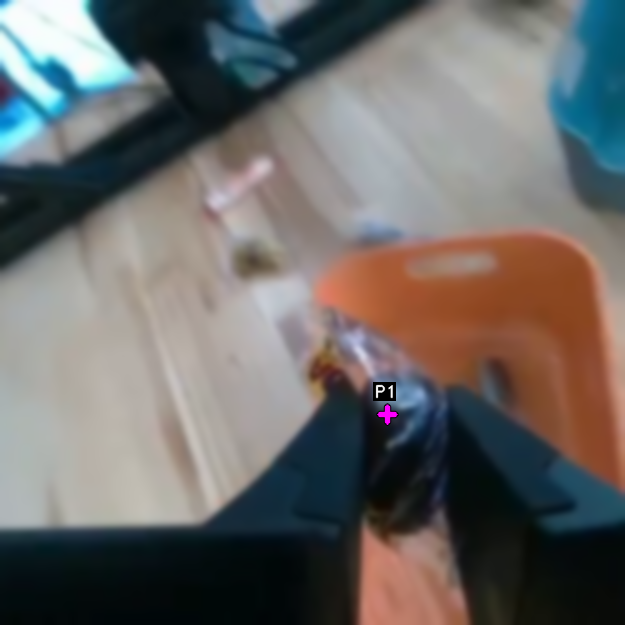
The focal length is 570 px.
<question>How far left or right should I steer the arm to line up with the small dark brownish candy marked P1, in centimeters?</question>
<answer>Something like 0.5 centimetres to the left.</answer>
